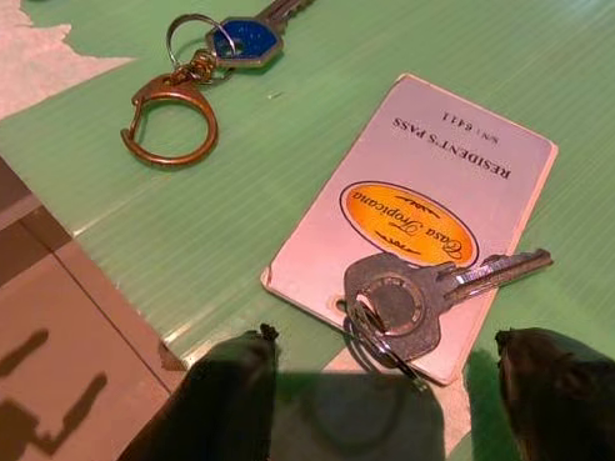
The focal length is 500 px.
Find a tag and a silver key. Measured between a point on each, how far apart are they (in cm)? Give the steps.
Tag: pixel (439, 181), depth ≈ 13.7 cm
Silver key: pixel (405, 299), depth ≈ 12.0 cm
Difference in the image plane ≈ 3.4 cm
Depth difference = 13.7 - 12.0 = 1.7 cm
Distance = √(difference in the image plane² + depth difference²) = √(3.4² + 1.7²) = 3.8 cm
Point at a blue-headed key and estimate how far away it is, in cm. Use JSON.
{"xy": [255, 44], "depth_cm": 15.2}
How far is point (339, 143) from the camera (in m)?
0.141
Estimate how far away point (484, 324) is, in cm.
12.3
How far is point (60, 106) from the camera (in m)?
0.137
